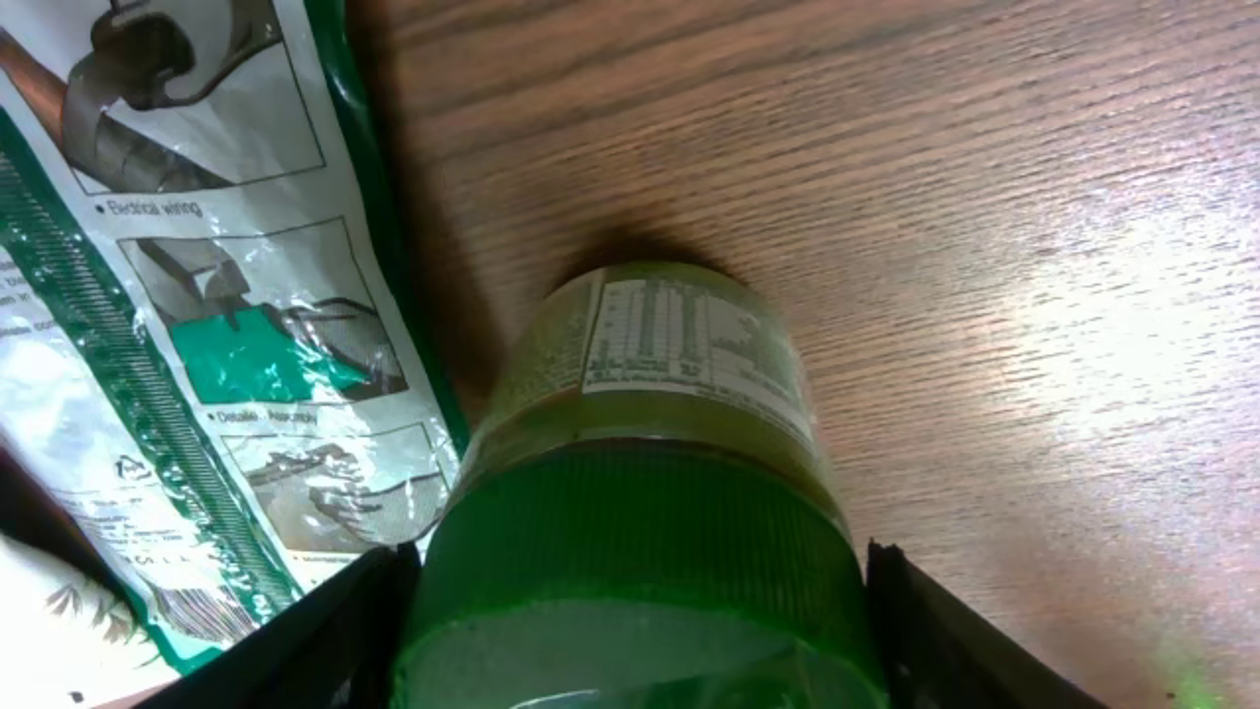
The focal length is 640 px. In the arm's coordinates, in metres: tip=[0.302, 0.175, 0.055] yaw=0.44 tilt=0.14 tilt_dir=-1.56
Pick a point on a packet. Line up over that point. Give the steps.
Packet: at (233, 424)
Where the gripper would land: (641, 357)
Gap right in the picture ≈ -0.092 m
Gap up in the picture ≈ -0.011 m
Picture right, in the arm's axes = (cos(yaw), sin(yaw)) = (cos(0.44), sin(0.44)) = (0.905, 0.426)
Picture up, in the arm's axes = (-sin(yaw), cos(yaw)) = (-0.426, 0.905)
Move = gap right × picture right + gap up × picture up = -0.092 × (0.905, 0.426) + (-0.011) × (-0.426, 0.905) = (-0.079, -0.049) m
Goal = tip + move = (0.302, 0.175) + (-0.079, -0.049) = (0.223, 0.126) m
Distance to move = √((-0.079)² + (-0.049)²) = 0.093 m
Already lined up (within 0.02 m)? 0.093 ≥ 0.02, so no
